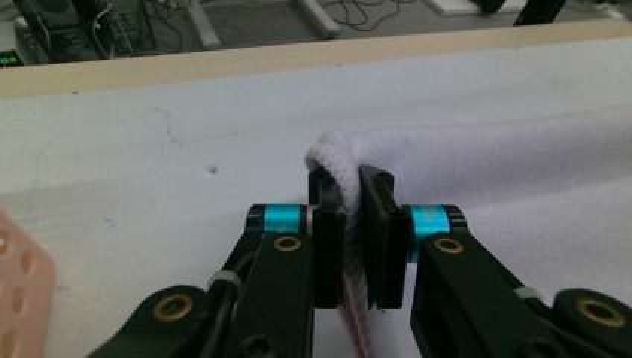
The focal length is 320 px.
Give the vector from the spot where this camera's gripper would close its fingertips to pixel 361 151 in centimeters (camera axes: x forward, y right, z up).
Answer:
(2.4, 0.9, 1.8)

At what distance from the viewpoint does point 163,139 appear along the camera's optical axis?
0.665 ft

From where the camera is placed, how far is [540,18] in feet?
3.560

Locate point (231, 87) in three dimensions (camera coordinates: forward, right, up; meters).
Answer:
(0.243, -0.063, 0.068)

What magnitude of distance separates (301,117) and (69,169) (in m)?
0.144

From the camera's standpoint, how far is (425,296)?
0.070m

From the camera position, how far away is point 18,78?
0.778 ft

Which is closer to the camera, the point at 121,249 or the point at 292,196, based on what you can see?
the point at 121,249

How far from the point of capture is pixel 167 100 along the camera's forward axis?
226 millimetres

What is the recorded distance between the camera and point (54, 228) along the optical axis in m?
0.157

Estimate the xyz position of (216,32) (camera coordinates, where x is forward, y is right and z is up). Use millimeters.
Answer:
(1514, -461, 686)

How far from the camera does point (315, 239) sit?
8.0 cm

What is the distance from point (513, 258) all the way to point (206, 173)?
17.1cm

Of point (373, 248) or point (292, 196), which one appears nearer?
point (373, 248)

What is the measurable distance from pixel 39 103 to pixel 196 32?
1428 millimetres

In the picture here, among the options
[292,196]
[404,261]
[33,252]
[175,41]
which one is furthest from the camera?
[175,41]

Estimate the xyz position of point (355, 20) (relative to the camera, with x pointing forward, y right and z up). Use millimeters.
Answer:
(1747, 221, 856)

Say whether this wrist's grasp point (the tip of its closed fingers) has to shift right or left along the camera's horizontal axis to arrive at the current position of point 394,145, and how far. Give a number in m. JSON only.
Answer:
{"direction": "right", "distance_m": 0.025}

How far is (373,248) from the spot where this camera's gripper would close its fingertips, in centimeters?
3.0

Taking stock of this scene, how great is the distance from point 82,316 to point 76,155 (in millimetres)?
98

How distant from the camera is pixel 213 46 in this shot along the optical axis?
4.462 feet

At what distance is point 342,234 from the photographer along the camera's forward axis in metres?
0.080

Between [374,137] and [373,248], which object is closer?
[373,248]

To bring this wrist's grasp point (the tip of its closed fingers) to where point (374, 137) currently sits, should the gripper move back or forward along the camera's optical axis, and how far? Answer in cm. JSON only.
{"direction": "forward", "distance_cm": 3.1}

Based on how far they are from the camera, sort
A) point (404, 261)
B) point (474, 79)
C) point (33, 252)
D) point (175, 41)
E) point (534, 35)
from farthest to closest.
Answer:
1. point (175, 41)
2. point (534, 35)
3. point (474, 79)
4. point (33, 252)
5. point (404, 261)

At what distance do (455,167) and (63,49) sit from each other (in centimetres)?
153.7

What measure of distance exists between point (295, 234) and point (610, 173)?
0.231 metres
